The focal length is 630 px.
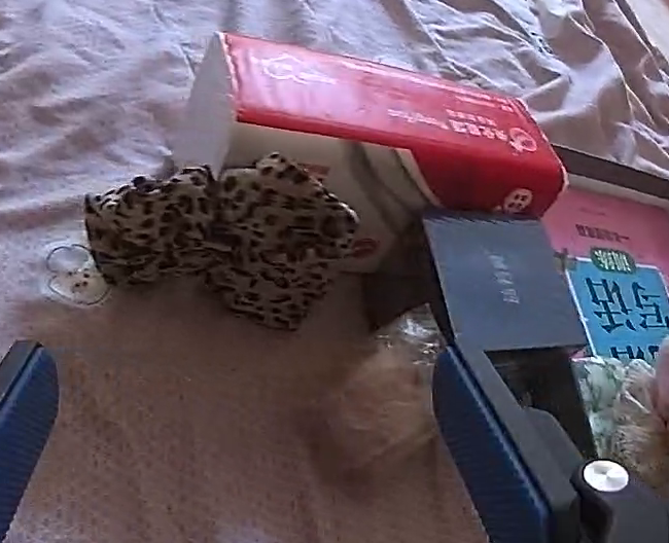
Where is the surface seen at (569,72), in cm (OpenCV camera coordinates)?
(22.7, -17.9, 54.7)

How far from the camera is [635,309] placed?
0.397 m

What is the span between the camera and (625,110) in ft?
1.749

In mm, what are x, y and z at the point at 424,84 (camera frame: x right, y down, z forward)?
(46, -90, 300)

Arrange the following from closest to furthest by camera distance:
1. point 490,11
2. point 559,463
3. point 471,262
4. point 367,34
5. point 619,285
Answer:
1. point 559,463
2. point 471,262
3. point 619,285
4. point 367,34
5. point 490,11

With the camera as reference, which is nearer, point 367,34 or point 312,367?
point 312,367

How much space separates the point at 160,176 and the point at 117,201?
8.1 centimetres

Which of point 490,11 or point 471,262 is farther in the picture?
point 490,11

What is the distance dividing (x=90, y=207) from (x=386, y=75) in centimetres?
15.0

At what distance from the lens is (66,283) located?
0.244 metres

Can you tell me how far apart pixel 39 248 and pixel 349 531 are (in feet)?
0.574

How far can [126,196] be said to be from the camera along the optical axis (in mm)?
219

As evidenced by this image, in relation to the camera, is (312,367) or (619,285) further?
(619,285)

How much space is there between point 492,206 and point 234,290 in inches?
5.09

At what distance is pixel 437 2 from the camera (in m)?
0.529

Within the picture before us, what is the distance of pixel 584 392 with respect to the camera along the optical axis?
0.299 metres

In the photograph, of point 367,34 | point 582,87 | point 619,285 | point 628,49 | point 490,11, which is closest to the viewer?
point 619,285

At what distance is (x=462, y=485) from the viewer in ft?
0.927

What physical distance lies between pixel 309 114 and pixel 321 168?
2.2 cm

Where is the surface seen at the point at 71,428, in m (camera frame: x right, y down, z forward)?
(-0.095, 0.061, 0.217)

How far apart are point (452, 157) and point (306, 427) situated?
5.24 inches

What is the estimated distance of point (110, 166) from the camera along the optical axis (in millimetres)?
287

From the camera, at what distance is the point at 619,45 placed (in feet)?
2.062
